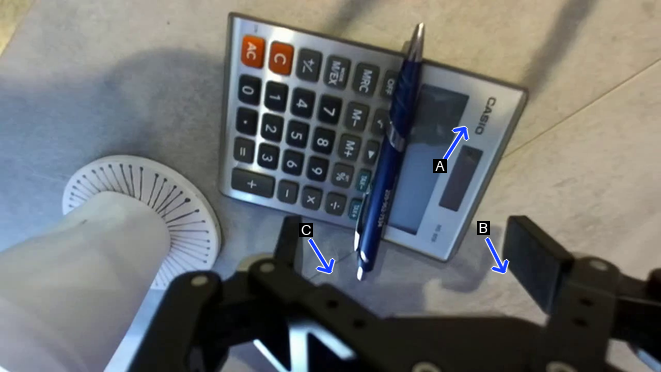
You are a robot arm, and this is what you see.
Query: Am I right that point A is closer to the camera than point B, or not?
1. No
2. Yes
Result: 2.
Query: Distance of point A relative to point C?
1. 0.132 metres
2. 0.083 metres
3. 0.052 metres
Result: 1.
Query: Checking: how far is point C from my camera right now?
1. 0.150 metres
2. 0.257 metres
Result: 2.
